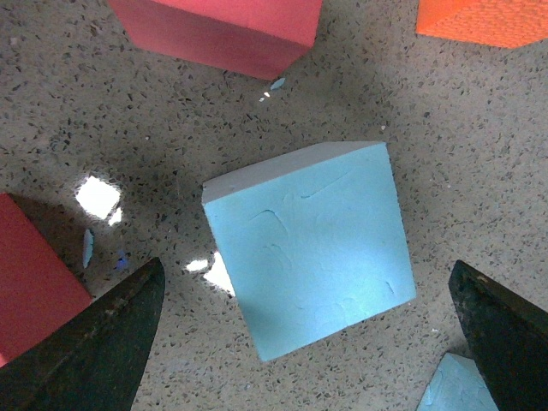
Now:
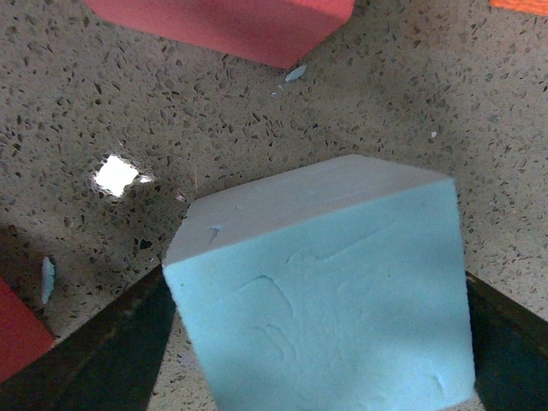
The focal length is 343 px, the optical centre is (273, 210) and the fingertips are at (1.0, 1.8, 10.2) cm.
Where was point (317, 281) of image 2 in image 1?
[303, 213]
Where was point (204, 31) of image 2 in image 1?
[208, 53]
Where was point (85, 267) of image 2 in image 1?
[117, 237]
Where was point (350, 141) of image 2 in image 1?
[320, 134]
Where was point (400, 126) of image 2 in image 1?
[357, 121]
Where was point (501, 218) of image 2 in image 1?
[439, 191]
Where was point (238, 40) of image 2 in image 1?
[234, 59]
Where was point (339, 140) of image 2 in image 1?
[312, 133]
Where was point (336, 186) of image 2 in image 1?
[310, 159]
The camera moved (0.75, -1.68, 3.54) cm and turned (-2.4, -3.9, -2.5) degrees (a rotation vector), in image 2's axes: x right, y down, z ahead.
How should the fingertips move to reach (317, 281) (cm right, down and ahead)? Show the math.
Match in image 1: (303, 213)
Lens distortion: small
Corrected for the turn = (303, 213) rotated by (2.4, 3.9, 2.5) degrees = (327, 200)
Shift in y = 200 - 281 = -81 px
Pixels from centre = 200 - 210 = -10 px
Depth = (focal length * move down - pixels from centre * move ahead) / shift = (343 * (-1.68) - (-10) * 3.54) / (-81) = (-576.24 - (-35.4)) / (-81) = -540.84 / (-81) = 6.7 cm
Right of the camera = (x - centre x) * depth / focal length = (317 - 273) * 6.7 / 343 = 0.9 cm
Down from the camera = (y - centre y) * depth / focal length = (281 - 210) * 6.7 / 343 = 1.4 cm
From the fingertips = (right, down, depth) - fingertips = (0.9, 1.4, 6.7) - (1.0, 1.8, 10.2) = (-0.1, -0.4, -3.5) cm
Is that point where the fingertips would close? no
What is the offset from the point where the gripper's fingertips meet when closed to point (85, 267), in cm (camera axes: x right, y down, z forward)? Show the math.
Match in image 1: (117, 237)
Lens distortion: small
Corrected for the turn = (117, 237) rotated by (2.4, 3.9, 2.5) degrees = (144, 216)
Shift in x = 144 - 85 = 59 px
Pixels from centre = 144 - 273 = -129 px
Depth = (focal length * move right - pixels from centre * move ahead) / shift = (343 * 0.75 - (-129) * 3.54) / 59 = (257.25 - (-456.66)) / 59 = 713.91 / 59 = 12.1 cm
Right of the camera = (x - centre x) * depth / focal length = (85 - 273) * 12.1 / 343 = -6.6 cm
Down from the camera = (y - centre y) * depth / focal length = (267 - 210) * 12.1 / 343 = 2.0 cm
From the fingertips = (right, down, depth) - fingertips = (-6.6, 2.0, 12.1) - (1.0, 1.8, 10.2) = (-7.6, 0.2, 1.9) cm
Is that point where the fingertips would close? no
